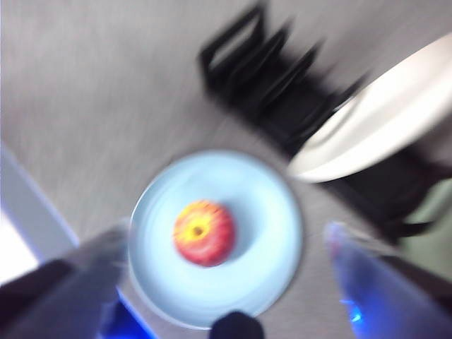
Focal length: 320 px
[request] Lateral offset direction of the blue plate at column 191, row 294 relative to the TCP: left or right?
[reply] left
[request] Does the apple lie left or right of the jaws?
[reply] left
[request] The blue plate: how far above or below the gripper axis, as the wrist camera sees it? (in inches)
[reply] 7.6 in down
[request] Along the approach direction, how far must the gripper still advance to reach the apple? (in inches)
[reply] approx. 6.6 in
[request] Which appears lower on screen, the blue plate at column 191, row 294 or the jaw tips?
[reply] the blue plate at column 191, row 294
